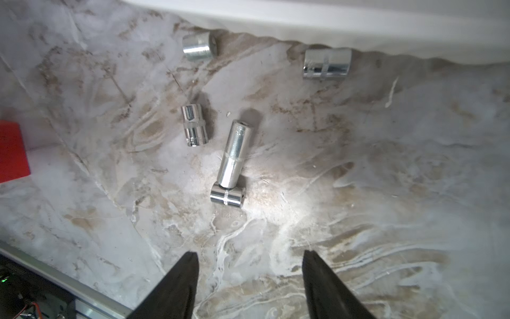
the sockets forward separation from the gripper tips along the tool axis = 66 millimeters
the white storage box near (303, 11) left or right of hand = right
gripper advance to level with the white storage box = 10 millimeters
lateral and vertical TCP move to the sockets = left 44 millimeters and up 47 millimeters
wrist image vertical delta from the gripper axis to the white storage box = up 102 millimeters
